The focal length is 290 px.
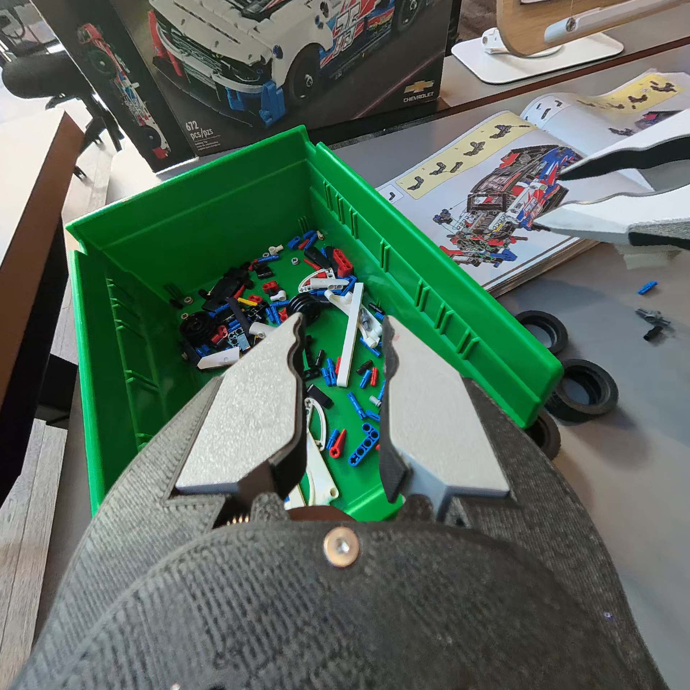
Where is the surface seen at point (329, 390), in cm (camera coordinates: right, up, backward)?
(-1.3, -3.8, -24.5)

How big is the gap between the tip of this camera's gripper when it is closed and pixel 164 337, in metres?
0.196

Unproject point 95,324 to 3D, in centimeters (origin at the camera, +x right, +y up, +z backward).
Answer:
(-16.3, 1.3, -18.8)

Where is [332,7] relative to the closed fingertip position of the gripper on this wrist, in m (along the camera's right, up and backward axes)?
(-0.014, 0.384, -0.190)

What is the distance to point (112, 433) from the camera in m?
0.153

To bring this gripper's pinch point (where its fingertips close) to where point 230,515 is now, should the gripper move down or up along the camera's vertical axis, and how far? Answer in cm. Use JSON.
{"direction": "down", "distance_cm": 5.1}

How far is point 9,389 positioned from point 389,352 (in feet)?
1.157

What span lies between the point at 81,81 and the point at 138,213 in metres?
2.090

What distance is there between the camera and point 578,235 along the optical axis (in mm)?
190

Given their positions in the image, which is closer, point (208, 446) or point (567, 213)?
point (208, 446)

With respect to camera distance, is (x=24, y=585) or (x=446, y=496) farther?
(x=24, y=585)

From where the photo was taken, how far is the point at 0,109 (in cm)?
243.5

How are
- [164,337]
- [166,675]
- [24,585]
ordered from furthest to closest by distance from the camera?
1. [24,585]
2. [164,337]
3. [166,675]

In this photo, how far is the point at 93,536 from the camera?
0.055 metres

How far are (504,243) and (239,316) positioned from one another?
0.843ft

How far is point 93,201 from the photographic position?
5.464ft

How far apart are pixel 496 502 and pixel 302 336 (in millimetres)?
88

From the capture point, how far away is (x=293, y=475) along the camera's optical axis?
7.5cm

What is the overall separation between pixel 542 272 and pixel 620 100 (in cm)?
33.2

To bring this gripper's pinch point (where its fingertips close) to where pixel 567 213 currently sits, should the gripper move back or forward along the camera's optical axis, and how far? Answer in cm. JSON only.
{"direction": "forward", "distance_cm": 3.7}

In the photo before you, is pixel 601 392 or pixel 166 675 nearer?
pixel 166 675

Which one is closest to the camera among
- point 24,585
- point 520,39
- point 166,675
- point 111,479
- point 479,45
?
point 166,675

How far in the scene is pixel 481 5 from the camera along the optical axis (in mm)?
2158

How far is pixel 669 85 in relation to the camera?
0.387 metres

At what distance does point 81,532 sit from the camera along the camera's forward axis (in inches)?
8.57

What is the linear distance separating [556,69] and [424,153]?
27.9 cm

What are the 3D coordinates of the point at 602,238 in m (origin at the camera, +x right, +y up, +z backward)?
(0.158, 0.065, -0.177)
